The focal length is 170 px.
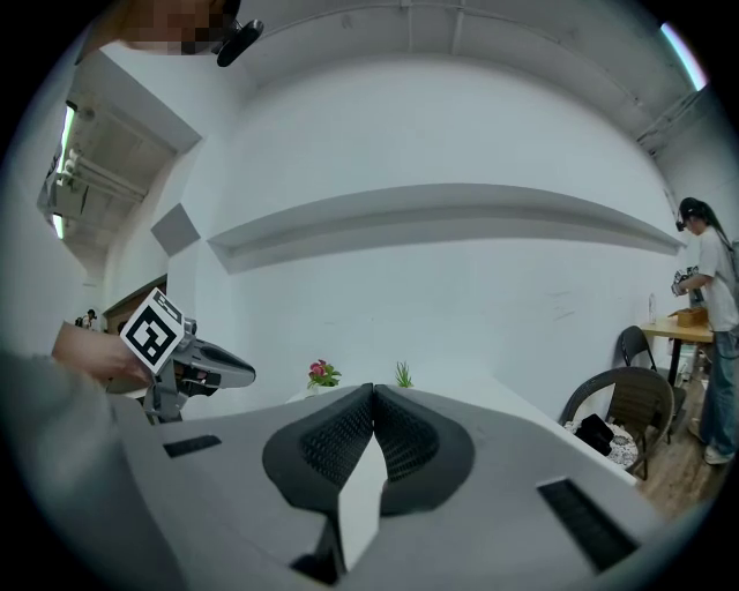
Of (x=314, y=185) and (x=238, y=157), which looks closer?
(x=314, y=185)

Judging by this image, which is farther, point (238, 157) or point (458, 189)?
point (238, 157)

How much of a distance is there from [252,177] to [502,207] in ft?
3.927

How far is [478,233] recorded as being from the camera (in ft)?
2.163

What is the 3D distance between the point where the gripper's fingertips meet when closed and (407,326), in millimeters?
587

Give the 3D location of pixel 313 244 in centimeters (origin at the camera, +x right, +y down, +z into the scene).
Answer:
(-26.7, -23.9, 74.3)

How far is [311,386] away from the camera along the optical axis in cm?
58.6

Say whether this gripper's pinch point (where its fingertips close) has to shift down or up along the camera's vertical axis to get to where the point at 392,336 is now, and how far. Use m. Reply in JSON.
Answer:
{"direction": "down", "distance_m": 0.103}

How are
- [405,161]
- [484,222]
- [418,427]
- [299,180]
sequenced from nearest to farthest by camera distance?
[418,427], [405,161], [299,180], [484,222]

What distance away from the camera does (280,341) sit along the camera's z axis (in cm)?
73.8

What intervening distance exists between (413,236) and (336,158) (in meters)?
0.452

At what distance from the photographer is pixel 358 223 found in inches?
28.47

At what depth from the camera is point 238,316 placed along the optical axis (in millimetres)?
779

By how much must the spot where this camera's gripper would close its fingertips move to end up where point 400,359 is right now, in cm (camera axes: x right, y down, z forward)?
(11.5, 19.6, 56.2)

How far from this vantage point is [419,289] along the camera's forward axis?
2.218 ft

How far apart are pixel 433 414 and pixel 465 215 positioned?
823 mm

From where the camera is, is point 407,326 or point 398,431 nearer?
point 398,431

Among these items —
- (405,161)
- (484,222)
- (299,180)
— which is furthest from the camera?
(484,222)

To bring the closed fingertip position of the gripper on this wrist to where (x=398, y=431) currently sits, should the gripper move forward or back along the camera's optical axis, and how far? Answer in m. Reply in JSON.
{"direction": "back", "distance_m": 0.029}

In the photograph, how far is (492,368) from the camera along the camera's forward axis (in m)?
0.618

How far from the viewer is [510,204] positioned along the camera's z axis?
0.624 meters

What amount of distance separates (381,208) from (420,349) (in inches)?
23.37

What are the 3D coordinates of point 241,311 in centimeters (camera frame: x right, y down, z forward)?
(-67.7, 7.2, 77.7)

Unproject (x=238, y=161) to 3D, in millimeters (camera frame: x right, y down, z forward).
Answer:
(-753, -764, 680)

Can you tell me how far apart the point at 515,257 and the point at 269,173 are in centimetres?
116.6

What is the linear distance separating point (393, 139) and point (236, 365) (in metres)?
0.887

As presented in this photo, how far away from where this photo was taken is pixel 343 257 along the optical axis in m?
0.721
